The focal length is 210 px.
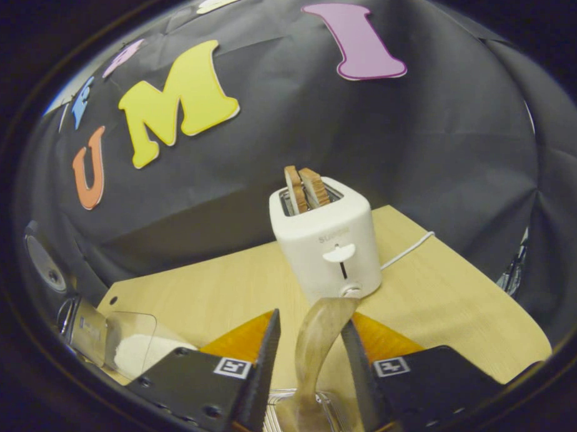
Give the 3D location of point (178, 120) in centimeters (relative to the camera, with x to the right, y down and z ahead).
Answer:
(-25.6, -25.7, 37.5)

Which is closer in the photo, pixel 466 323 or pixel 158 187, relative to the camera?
pixel 466 323

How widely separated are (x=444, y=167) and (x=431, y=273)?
306 mm

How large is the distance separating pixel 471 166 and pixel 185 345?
2.497ft

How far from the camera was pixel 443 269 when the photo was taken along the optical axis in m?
0.26

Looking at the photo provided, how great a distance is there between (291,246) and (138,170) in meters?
0.50

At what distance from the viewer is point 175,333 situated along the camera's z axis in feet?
0.96

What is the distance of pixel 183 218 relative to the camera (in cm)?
48.1

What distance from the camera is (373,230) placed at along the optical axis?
0.758 ft

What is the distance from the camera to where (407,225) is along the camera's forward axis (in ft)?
1.35

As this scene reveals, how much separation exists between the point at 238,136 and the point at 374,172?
308 mm

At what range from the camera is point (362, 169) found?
0.42m

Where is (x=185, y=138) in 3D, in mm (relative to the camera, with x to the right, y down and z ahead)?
(-235, -204, 395)

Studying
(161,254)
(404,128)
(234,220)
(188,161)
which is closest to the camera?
(404,128)

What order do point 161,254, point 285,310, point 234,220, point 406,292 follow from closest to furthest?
point 406,292
point 285,310
point 234,220
point 161,254

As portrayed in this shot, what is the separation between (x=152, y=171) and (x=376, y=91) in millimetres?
550

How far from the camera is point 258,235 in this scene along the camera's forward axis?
51.6 centimetres

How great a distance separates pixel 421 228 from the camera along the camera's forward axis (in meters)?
0.39

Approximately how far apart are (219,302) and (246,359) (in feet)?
1.09

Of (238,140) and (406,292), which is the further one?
(238,140)

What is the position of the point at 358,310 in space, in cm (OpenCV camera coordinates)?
(10.1, 15.3, 25.6)

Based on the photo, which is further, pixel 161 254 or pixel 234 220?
pixel 161 254

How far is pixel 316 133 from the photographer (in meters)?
0.38
